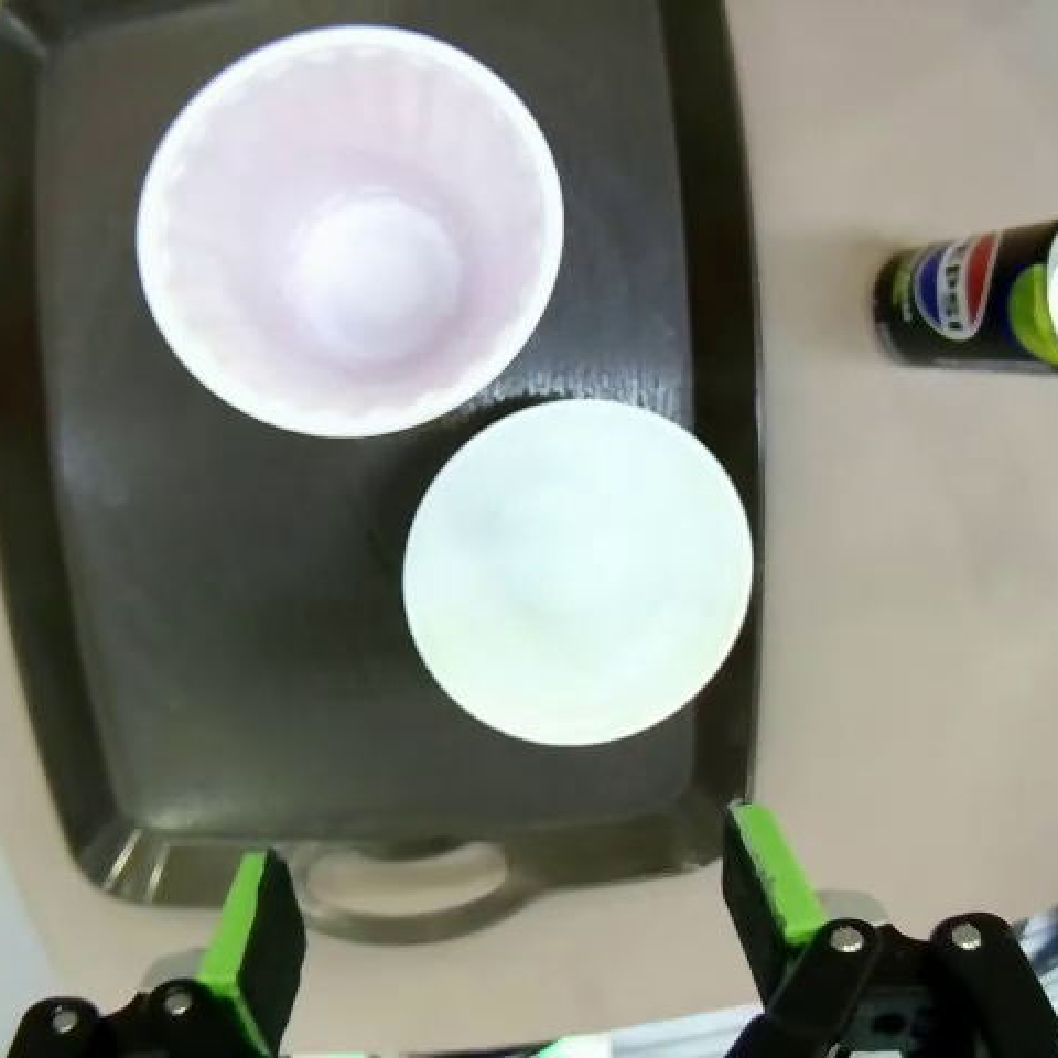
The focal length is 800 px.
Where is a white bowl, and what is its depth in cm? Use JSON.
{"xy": [580, 571], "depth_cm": 28.6}
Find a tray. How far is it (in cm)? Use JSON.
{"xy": [232, 693], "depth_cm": 29.4}
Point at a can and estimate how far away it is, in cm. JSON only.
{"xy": [1050, 296], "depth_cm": 18.3}
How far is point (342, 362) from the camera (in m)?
0.258
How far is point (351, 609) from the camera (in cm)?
29.3
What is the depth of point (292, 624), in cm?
29.2
